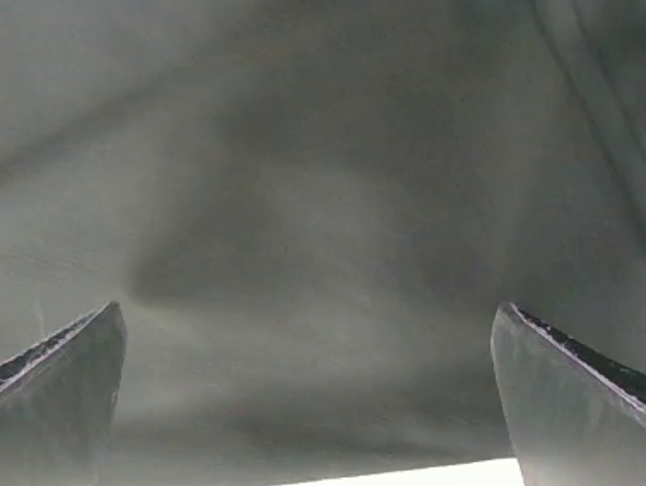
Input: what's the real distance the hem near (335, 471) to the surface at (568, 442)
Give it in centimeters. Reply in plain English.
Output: The direct distance between the hem near (335, 471) and the surface at (568, 442) works out to 9.1 centimeters.
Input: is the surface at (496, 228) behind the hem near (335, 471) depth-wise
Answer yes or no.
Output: No.
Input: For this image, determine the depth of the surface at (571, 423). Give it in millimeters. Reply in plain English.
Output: From the viewpoint of this photo, the surface at (571, 423) is 106 millimeters away.
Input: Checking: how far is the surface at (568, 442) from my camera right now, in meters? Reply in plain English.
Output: Looking through the camera, the surface at (568, 442) is about 0.108 meters away.
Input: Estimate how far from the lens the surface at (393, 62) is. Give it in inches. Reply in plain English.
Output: The surface at (393, 62) is at a depth of 5.5 inches.
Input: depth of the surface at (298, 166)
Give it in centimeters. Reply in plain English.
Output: In camera coordinates, the surface at (298, 166) has a depth of 15.1 centimeters.
